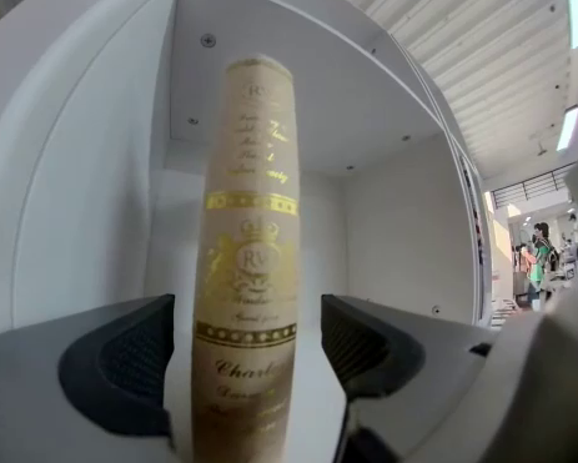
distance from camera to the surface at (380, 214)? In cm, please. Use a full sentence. From where the picture was taken, the surface at (380, 214) is about 36.1 centimetres away.
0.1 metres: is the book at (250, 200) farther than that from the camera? No.
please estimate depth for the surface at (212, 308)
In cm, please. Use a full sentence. From where the picture was taken, the surface at (212, 308) is about 5.4 centimetres away.
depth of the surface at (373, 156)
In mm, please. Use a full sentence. The surface at (373, 156) is at a depth of 338 millimetres.
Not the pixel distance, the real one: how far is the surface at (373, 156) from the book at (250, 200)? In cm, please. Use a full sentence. The 3D distance between the surface at (373, 156) and the book at (250, 200) comes to 35.6 centimetres.
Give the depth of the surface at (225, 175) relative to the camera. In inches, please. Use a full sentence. Along the camera's viewing axis, the surface at (225, 175) is 2.3 inches out.
